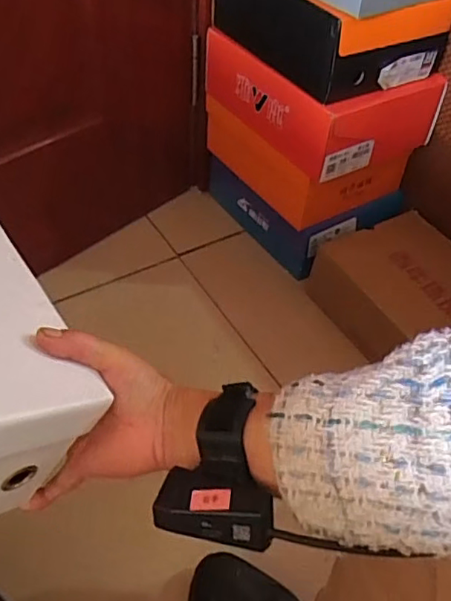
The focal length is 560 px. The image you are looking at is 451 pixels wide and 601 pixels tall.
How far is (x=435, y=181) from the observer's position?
0.936 meters

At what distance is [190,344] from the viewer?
97.6 centimetres

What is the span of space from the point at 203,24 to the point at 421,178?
45.8 cm

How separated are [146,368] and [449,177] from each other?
70.2 centimetres

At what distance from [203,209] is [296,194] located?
0.896ft

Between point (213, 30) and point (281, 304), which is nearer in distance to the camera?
point (213, 30)

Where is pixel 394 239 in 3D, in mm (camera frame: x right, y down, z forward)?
(286, -105, 932)

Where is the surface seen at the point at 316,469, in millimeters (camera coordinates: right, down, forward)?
(52, 95, 328)

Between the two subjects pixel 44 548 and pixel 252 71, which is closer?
pixel 44 548

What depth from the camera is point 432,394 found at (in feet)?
1.004

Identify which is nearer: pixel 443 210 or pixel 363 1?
pixel 363 1

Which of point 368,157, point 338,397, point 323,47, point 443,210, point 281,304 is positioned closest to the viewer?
point 338,397

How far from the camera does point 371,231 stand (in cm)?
94.3

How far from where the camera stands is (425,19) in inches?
29.01

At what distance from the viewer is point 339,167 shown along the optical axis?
0.813 meters

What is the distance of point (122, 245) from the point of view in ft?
3.424

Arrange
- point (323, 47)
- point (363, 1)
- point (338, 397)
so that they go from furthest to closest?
point (323, 47) > point (363, 1) > point (338, 397)

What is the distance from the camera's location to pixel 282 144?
2.824 ft

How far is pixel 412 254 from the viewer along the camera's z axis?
0.913m

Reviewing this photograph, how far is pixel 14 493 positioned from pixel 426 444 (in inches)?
11.36

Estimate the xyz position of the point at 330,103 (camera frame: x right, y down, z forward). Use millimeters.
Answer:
(144, -272, 745)

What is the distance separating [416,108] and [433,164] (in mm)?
132

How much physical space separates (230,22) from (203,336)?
521 millimetres
